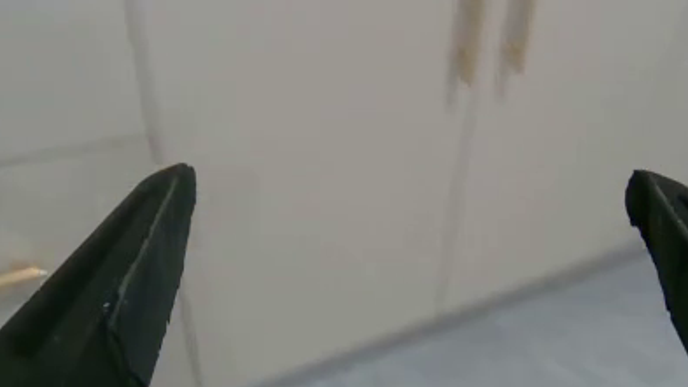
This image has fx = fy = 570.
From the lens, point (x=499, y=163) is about 96 cm away.
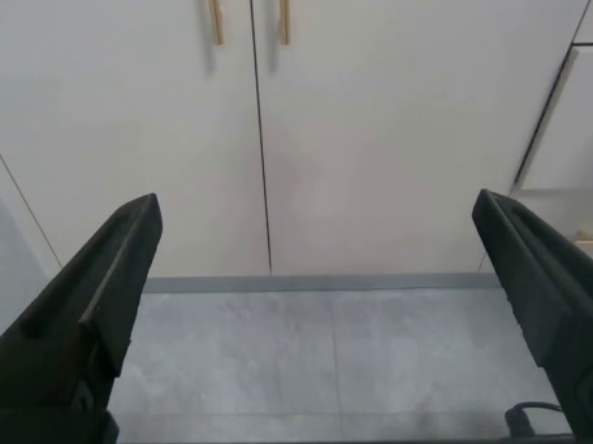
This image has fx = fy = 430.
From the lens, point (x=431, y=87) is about 60 cm away.
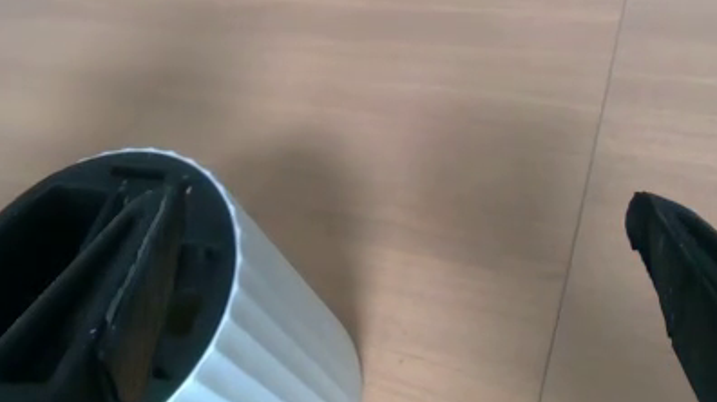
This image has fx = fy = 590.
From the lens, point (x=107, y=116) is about 62 cm away.
